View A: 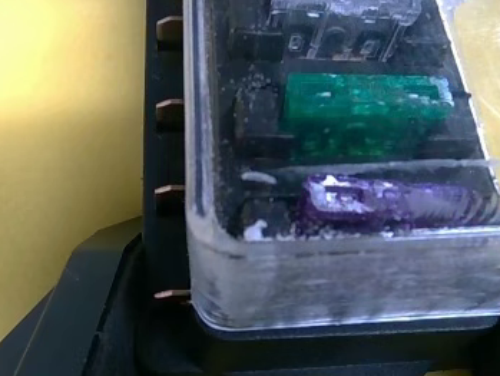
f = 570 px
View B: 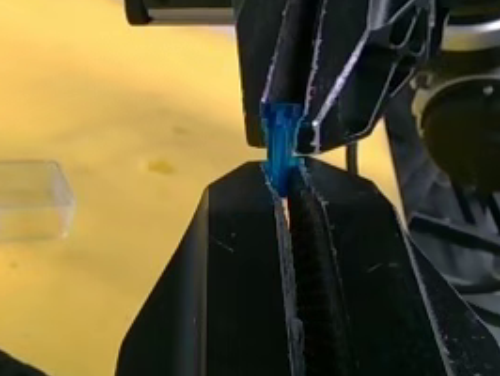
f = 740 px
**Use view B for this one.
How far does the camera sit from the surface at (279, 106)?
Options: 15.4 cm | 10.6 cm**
10.6 cm

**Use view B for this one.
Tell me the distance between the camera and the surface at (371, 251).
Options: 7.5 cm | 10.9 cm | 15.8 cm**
7.5 cm

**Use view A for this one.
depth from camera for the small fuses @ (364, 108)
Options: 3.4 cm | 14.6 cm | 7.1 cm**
7.1 cm

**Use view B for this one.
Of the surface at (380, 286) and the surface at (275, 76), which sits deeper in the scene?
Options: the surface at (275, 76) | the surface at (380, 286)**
the surface at (275, 76)

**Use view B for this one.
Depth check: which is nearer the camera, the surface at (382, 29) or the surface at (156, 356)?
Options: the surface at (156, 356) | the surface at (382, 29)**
the surface at (156, 356)

